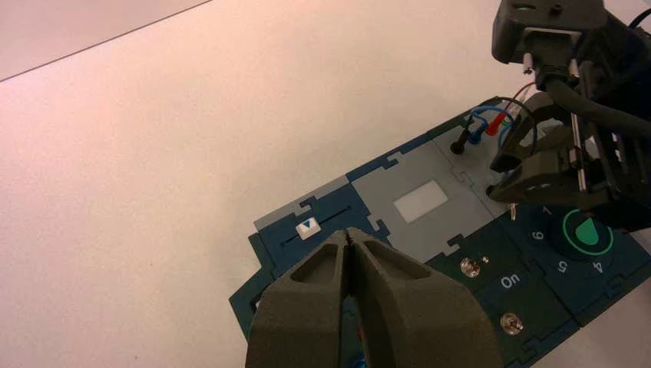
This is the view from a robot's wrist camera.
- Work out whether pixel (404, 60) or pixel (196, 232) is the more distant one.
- pixel (404, 60)
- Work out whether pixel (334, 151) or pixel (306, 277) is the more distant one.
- pixel (334, 151)
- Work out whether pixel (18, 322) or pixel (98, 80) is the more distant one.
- pixel (98, 80)
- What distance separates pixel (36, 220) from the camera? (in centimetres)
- approximately 39.9 centimetres
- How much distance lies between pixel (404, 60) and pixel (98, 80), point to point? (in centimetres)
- approximately 45.2 centimetres
